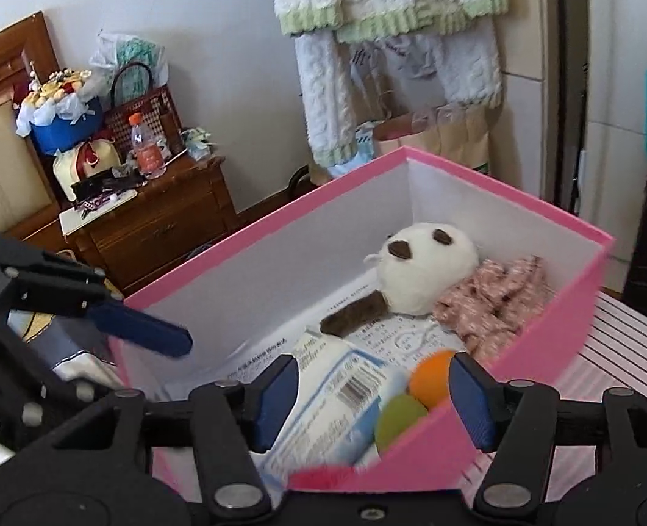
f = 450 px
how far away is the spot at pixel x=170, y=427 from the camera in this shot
9.2 cm.
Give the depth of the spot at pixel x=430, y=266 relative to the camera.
34.0 cm.
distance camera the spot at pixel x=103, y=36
111.5 cm.
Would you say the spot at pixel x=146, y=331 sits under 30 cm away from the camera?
Yes.
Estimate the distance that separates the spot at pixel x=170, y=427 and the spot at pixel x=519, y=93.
130.6 cm.
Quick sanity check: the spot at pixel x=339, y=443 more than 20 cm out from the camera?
Yes.
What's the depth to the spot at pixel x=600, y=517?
4.2 cm.
